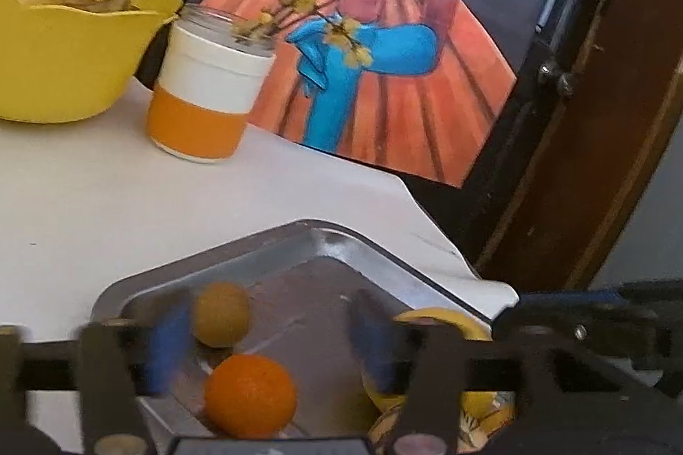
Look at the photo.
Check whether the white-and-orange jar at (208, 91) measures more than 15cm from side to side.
nope
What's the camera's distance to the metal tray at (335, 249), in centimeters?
31.8cm
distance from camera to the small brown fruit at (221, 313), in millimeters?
204mm
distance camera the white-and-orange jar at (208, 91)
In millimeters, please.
356mm
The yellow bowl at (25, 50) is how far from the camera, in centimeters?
27.1cm
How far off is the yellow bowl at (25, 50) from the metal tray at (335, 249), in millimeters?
226mm
